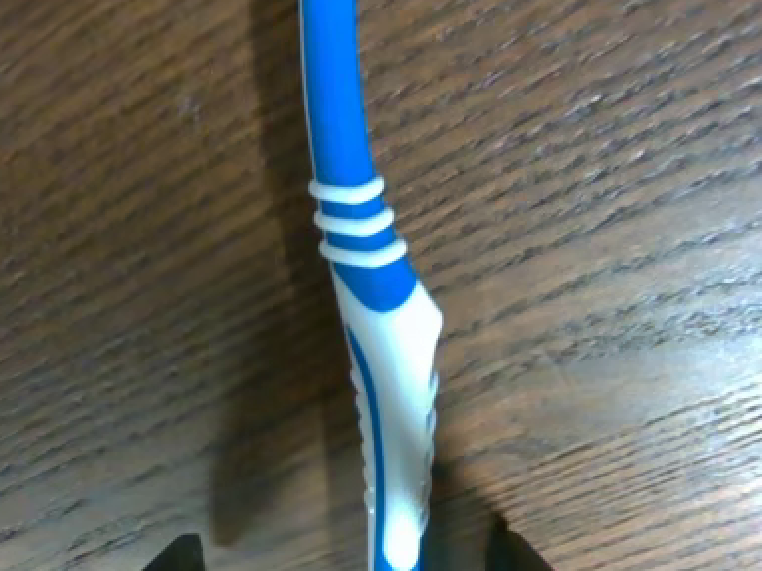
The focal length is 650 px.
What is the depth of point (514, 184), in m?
0.078
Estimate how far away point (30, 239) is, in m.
0.087
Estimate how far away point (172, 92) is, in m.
0.078
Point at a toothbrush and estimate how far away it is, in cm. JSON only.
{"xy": [390, 317], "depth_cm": 7.7}
